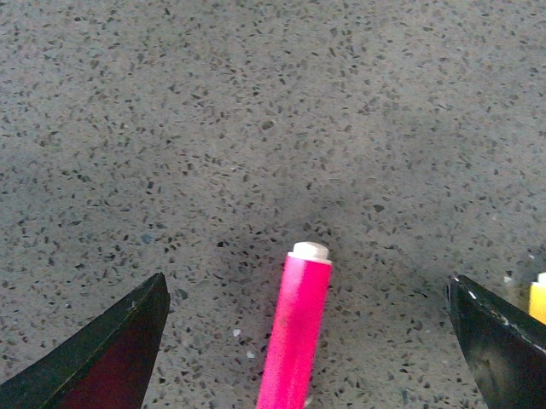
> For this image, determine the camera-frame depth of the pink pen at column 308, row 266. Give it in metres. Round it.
0.11 metres
